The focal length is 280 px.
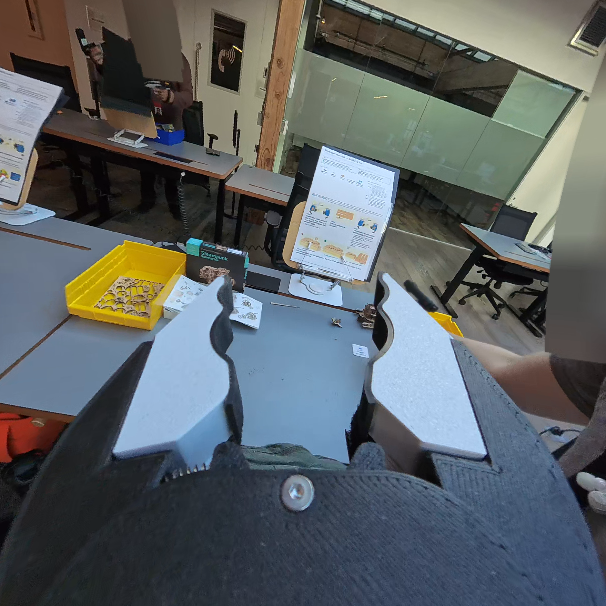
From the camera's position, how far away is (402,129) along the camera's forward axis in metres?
3.911

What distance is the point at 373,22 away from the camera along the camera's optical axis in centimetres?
327.1

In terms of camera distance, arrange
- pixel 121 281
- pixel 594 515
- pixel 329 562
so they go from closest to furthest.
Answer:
pixel 329 562, pixel 594 515, pixel 121 281

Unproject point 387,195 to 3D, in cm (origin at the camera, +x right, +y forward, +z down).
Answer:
(29.9, 97.0, -38.2)

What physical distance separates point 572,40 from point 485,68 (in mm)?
937

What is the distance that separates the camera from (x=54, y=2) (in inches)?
150.95

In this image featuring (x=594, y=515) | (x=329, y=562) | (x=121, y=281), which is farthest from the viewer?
(x=121, y=281)

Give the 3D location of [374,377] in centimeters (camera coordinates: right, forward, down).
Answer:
(2.0, 7.7, 2.0)

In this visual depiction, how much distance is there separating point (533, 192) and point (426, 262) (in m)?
2.341

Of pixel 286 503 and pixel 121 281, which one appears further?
pixel 121 281

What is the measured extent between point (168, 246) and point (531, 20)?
4.940 metres

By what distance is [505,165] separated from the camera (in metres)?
4.167

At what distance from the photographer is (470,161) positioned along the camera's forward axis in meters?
4.138

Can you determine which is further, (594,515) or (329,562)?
(594,515)

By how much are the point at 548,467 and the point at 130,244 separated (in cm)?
107.9

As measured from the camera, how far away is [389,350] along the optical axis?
86 millimetres

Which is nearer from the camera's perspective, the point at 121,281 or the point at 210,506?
the point at 210,506

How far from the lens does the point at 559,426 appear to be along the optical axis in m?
1.879

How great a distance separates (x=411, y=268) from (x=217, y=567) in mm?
3817

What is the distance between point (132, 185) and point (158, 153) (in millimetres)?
1701

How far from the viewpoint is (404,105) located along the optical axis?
374.0 cm

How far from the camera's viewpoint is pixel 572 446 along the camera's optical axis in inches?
14.09

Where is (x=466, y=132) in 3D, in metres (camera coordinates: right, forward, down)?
(2.352, 3.916, -2.460)
